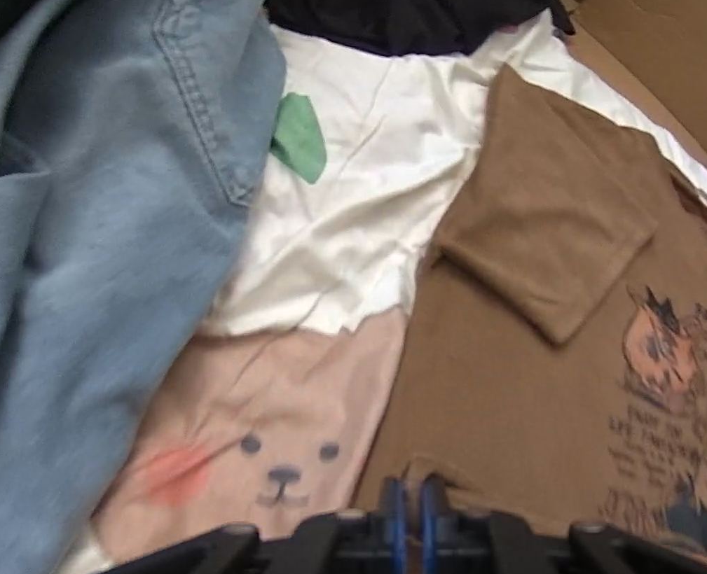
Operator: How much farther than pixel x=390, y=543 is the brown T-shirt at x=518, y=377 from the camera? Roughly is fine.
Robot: My estimate is 21 centimeters.
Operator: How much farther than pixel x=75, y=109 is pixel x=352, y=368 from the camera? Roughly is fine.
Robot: My estimate is 8 centimeters.
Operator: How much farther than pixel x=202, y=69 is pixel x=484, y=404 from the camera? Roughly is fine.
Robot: My estimate is 4 centimeters.
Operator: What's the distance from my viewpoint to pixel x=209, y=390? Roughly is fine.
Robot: Close to 26 centimeters.
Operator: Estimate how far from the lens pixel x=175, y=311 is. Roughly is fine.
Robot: Somewhere near 24 centimeters.
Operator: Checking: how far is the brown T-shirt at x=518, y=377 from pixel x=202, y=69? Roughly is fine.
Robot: Close to 25 centimeters.
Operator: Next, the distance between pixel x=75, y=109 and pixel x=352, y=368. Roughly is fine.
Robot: Roughly 21 centimeters.
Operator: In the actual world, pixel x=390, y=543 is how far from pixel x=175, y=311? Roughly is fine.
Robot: About 18 centimeters, straight-line.
